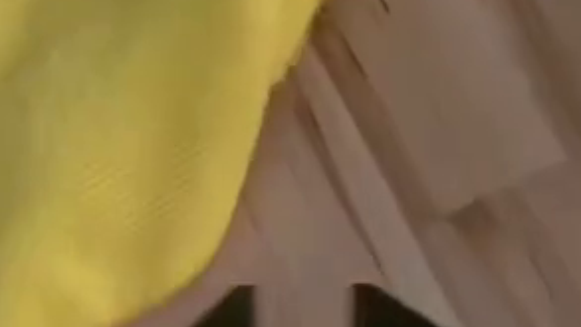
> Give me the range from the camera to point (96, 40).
~0.162 m
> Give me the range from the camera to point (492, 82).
~0.172 m
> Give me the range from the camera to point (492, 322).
~0.159 m
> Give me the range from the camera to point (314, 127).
~0.169 m
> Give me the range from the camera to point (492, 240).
~0.163 m
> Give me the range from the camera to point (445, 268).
~0.161 m
